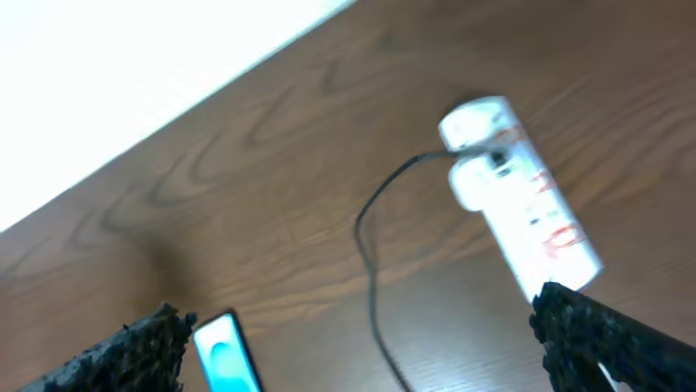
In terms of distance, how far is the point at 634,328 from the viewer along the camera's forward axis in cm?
6.7

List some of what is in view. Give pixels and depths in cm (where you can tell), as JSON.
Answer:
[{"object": "white wall", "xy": [141, 75], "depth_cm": 45.6}, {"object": "cable", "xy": [373, 291]}, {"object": "phone", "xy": [222, 357], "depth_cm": 46.6}, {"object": "socket", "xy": [526, 207], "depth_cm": 33.8}]

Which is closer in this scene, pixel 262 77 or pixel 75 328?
pixel 262 77

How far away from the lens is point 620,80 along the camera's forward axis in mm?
344

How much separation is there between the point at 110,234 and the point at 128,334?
2.006 ft

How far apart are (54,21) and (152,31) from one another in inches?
3.44

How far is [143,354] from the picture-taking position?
0.080 meters

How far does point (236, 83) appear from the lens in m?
0.518

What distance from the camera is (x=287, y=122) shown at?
47.8 cm

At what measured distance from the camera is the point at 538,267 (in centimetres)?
32.9

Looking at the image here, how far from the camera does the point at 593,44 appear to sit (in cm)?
35.5

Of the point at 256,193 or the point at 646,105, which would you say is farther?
the point at 256,193

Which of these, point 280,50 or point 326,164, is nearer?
point 326,164

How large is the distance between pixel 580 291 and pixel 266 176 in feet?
1.249

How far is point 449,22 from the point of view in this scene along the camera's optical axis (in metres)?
0.411

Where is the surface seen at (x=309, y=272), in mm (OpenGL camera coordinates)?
(-44, -98, -442)

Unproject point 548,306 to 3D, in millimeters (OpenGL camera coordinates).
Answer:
(50, -27, -85)

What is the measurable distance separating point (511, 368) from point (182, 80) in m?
0.532
